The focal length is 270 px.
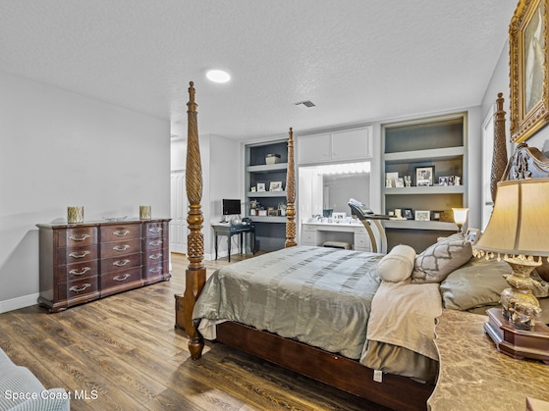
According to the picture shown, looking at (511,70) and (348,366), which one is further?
(511,70)

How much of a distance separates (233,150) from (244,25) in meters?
4.20

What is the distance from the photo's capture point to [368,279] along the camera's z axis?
1962 millimetres

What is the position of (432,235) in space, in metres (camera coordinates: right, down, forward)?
(2.65, 0.51, 4.53)

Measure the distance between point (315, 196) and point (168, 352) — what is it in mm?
4153

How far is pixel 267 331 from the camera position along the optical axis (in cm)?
192

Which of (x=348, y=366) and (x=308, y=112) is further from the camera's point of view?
(x=308, y=112)

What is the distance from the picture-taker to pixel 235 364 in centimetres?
210

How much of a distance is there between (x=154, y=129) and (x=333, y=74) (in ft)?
10.1

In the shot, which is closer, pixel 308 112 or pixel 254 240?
pixel 308 112

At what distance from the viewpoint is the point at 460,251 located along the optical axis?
5.48ft

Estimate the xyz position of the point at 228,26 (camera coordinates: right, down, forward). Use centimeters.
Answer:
(-37, -145, 221)

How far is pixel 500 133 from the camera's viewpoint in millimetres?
2139

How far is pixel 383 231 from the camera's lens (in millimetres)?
4184

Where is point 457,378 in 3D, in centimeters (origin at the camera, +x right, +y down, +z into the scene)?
(51, 48, 75)

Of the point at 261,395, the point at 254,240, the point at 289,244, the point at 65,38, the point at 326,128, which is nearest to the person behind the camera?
the point at 261,395

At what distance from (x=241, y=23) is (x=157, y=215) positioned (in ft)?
11.2

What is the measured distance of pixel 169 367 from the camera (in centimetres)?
206

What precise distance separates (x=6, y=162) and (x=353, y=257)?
3.85 m

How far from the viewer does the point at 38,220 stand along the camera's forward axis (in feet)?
10.8

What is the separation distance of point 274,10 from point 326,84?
1413 millimetres

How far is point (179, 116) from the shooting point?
4.53m

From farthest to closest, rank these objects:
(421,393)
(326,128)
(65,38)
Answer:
1. (326,128)
2. (65,38)
3. (421,393)
